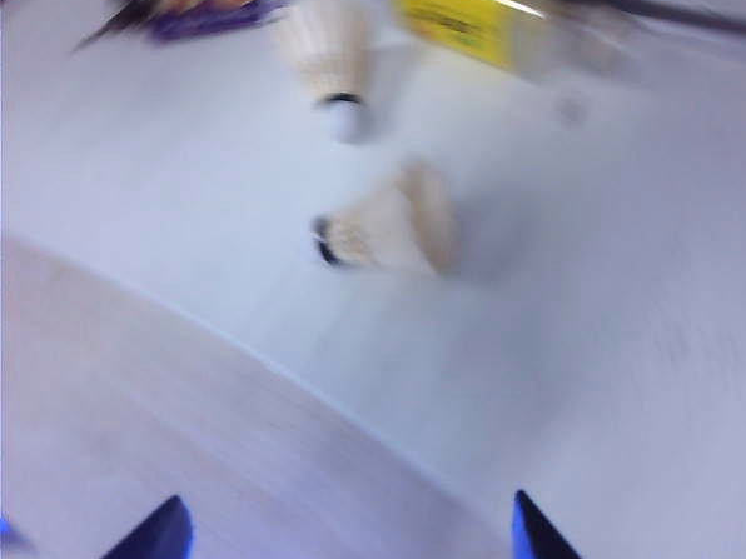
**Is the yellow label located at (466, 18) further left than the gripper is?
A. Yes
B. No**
B

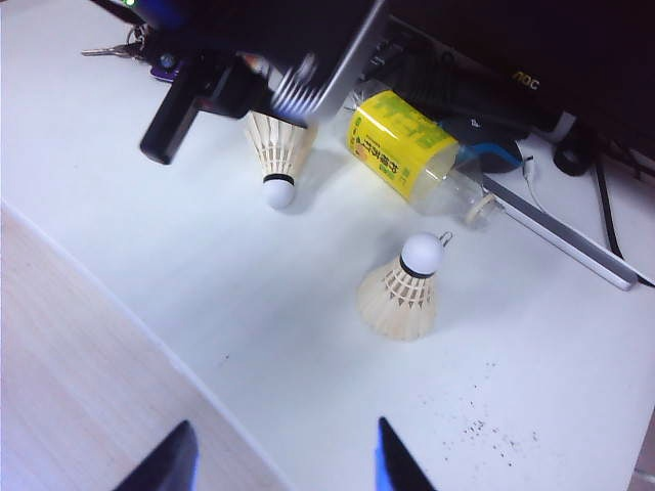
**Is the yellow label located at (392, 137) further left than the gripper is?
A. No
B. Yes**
A

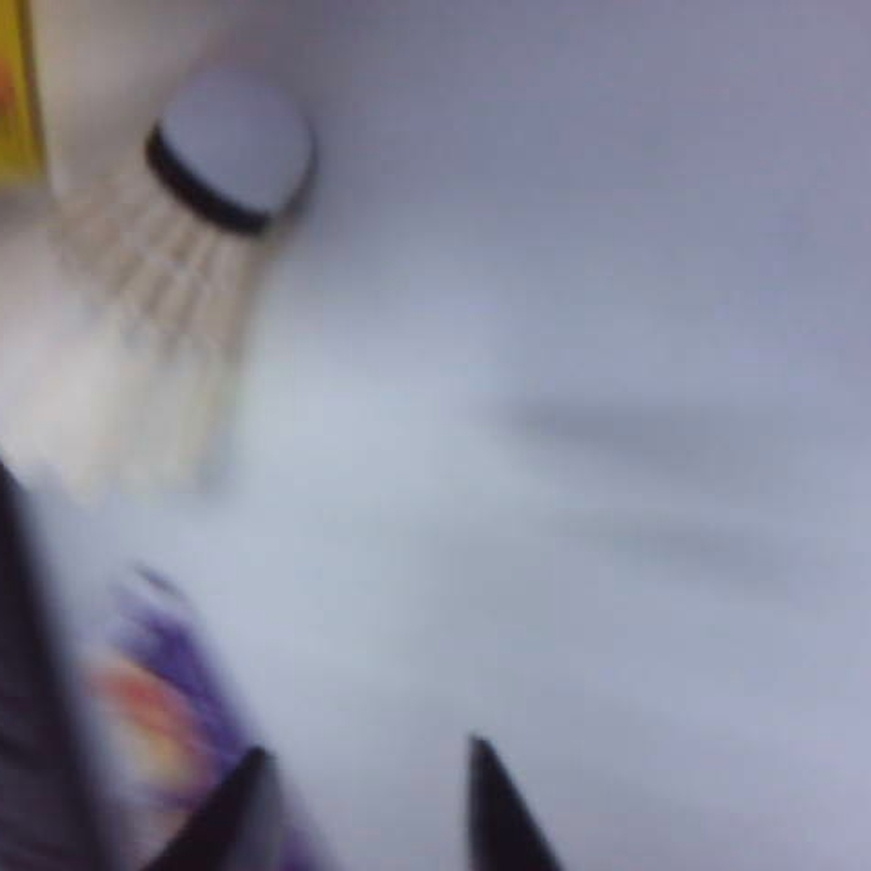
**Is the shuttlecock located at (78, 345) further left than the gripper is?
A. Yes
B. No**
A

